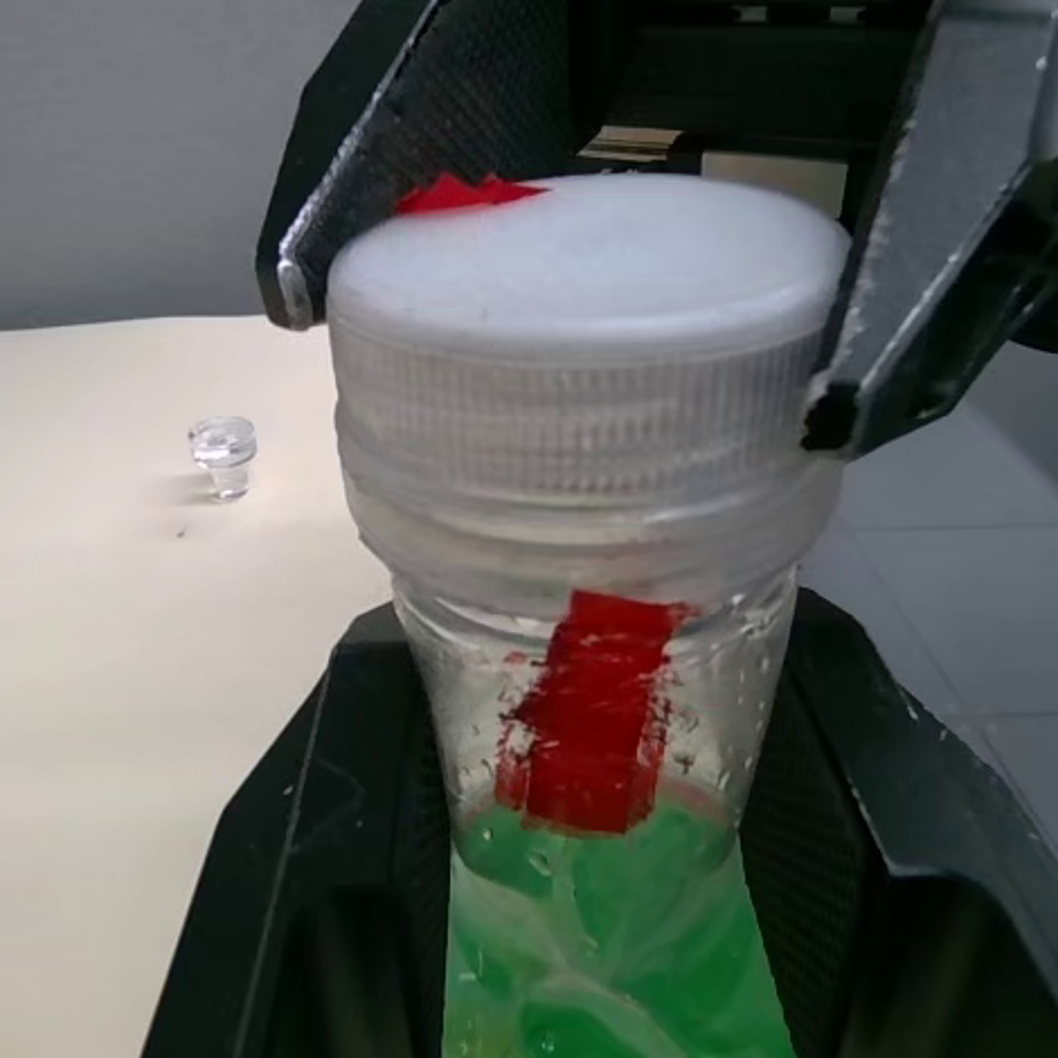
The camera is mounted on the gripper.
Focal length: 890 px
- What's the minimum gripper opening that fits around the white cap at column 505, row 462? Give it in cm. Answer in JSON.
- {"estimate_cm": 3.0}
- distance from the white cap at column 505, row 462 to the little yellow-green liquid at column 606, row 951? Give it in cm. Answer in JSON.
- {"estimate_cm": 5.0}
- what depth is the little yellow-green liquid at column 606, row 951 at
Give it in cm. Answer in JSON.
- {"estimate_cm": 7.9}
